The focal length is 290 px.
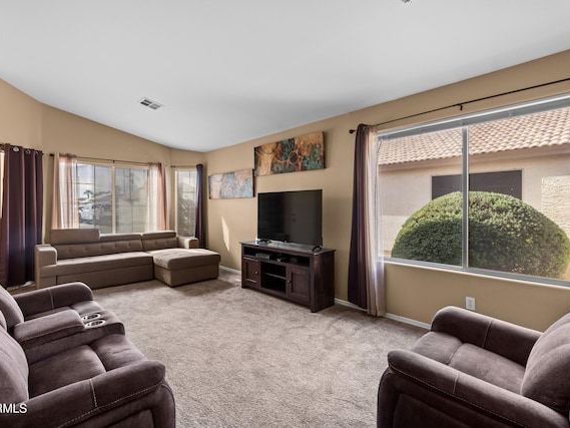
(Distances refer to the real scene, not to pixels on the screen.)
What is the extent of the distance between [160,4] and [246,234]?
3773 millimetres

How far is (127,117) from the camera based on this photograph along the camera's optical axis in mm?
4981

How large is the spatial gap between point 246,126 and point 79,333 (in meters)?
3.68

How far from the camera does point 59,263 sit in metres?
4.33

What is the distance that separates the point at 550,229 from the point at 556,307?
0.64 metres

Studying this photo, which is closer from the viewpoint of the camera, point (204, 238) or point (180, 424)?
point (180, 424)

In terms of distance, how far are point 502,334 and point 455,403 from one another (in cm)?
79

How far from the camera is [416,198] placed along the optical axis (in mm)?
3384

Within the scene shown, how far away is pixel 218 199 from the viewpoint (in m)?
6.10

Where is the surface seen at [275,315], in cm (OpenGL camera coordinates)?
(-11, -119, -346)

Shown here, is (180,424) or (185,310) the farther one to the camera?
(185,310)

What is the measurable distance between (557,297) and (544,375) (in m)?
1.71

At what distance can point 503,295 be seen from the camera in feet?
8.81

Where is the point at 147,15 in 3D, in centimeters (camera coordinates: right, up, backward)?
(-112, 161, -234)

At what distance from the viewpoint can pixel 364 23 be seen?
2.15 meters

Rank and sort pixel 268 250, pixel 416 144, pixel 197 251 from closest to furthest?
pixel 416 144 < pixel 268 250 < pixel 197 251

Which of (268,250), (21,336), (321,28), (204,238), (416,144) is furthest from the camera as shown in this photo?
(204,238)

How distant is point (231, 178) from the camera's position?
18.7 ft

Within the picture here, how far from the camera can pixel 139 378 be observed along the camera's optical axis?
119cm

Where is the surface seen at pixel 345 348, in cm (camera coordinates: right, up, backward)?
(54, -121, -266)

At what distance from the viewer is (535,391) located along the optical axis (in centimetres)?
118

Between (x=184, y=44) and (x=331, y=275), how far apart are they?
3010 mm
